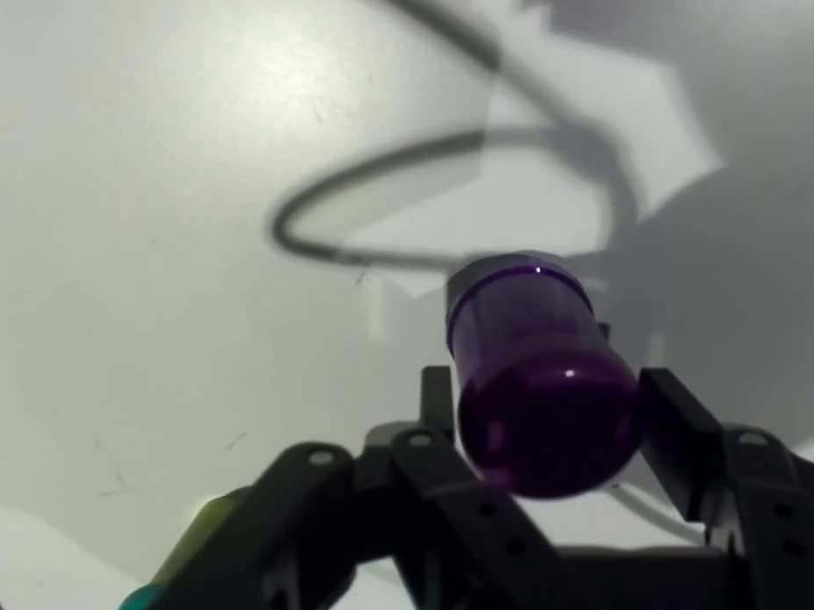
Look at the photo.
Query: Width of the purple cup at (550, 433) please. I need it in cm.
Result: Around 3.9 centimetres
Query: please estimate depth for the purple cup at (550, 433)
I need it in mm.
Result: Around 149 millimetres
